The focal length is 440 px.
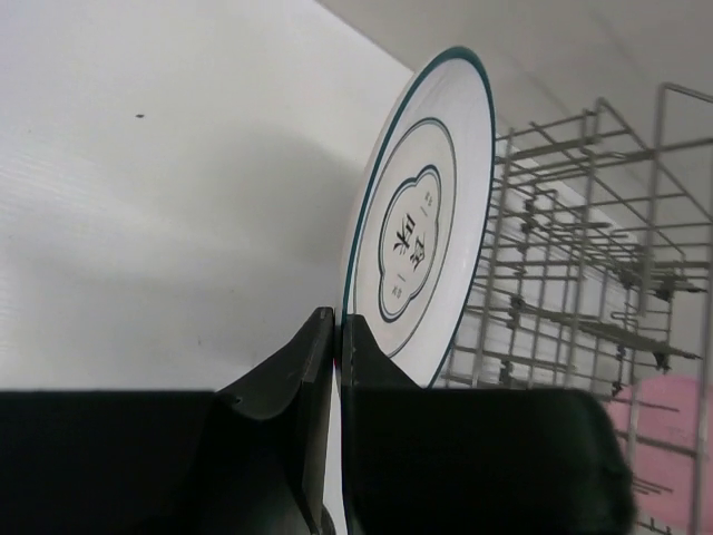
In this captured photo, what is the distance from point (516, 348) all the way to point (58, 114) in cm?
49.2

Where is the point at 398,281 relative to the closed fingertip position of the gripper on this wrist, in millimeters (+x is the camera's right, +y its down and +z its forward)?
(24, -12, 35)

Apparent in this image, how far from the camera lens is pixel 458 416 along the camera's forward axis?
3.3 cm

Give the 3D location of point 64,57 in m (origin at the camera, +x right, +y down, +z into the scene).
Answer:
(-0.178, -0.130, 0.264)

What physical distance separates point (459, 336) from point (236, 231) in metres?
0.262

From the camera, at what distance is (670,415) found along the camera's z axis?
607mm

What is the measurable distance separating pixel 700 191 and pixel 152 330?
2.115 feet

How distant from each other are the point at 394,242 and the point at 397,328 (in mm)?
41

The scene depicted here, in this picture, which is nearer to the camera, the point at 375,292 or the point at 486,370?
the point at 375,292

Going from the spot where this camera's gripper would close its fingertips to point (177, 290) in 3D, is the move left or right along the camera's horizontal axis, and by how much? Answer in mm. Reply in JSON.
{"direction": "left", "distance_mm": 118}

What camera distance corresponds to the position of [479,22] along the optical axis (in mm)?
363

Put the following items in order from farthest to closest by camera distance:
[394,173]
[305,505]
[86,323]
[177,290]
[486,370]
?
[486,370] > [177,290] > [86,323] > [394,173] > [305,505]

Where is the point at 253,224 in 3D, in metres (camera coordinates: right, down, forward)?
(-0.080, -0.036, 0.338)

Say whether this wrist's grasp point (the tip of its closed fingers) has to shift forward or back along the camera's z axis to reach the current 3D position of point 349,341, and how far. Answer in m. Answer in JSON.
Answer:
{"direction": "back", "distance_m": 0.038}

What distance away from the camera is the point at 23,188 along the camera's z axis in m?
0.251

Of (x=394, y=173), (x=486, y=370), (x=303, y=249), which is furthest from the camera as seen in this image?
(x=486, y=370)

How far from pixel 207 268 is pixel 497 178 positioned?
1.074 feet

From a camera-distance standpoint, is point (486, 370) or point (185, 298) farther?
point (486, 370)

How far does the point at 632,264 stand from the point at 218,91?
0.683 m

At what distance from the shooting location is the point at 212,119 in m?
0.320

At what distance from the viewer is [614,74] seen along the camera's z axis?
0.385 meters

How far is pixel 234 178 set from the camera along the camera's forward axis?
0.331 meters

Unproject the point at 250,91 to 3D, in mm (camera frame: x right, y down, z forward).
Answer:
(-83, -139, 338)

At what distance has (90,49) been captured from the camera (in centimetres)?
27.2

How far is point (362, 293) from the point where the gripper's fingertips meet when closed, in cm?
1.6

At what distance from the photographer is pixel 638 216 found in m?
0.616

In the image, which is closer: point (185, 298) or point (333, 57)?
point (185, 298)
